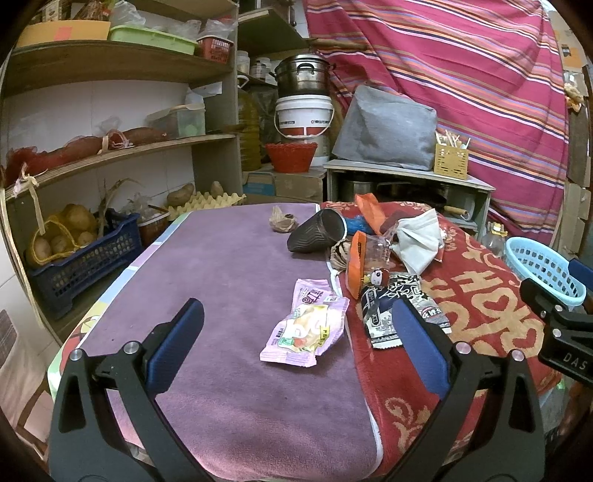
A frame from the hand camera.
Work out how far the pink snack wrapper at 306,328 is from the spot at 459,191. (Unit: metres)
1.037 m
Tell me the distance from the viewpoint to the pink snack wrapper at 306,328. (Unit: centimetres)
20.5 cm
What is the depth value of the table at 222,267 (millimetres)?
350 mm
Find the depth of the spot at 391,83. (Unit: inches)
38.6 in
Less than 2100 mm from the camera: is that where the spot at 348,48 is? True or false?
true
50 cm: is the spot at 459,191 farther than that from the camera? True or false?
true
